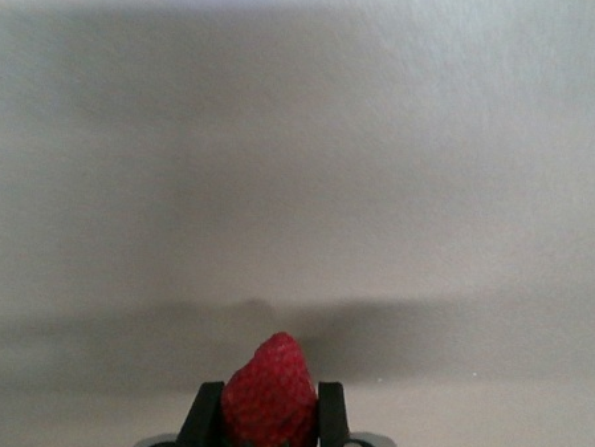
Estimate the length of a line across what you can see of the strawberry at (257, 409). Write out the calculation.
Actual size ≈ 2.6 cm
Edges: (222, 411), (317, 407)
Apparent size = √((317 − 222)² + (411 − 407)²) = 95 px
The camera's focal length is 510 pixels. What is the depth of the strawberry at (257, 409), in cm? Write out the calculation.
Distance from the camera = focal length × actual size ÷ apparent size = 510 × 2.6 ÷ 95 = 14.0 cm
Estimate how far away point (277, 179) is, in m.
0.156
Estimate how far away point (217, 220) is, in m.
0.161
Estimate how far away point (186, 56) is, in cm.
14.3
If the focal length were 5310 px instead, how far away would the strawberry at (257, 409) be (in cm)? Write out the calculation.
Distance from the camera = focal length × actual size ÷ apparent size = 5310 × 2.6 ÷ 95 = 145.3 cm
